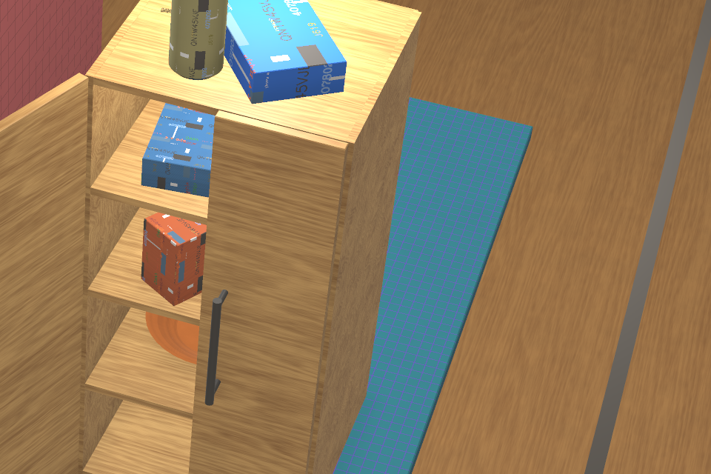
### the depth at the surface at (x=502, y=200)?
3.30 m.

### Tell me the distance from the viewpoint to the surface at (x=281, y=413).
2.53 m.

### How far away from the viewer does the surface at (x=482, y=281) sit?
4.37 m.

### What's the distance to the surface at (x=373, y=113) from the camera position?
2.35 m.

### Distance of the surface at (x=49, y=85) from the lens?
3.40 m.

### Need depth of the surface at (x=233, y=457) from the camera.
2.60 m.

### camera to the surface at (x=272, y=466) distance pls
2.59 m.

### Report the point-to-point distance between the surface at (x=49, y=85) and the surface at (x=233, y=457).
1.02 m.

